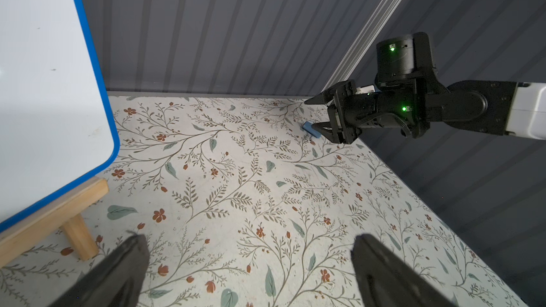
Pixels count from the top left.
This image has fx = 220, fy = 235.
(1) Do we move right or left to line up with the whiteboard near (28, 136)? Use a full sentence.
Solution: From the hand's current position, the whiteboard is to the left.
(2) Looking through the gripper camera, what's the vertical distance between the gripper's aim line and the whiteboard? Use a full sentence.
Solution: In the gripper's frame, the whiteboard sits relative to its pointing line, up or down, at 10 millimetres up.
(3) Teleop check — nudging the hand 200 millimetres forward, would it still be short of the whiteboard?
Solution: No.
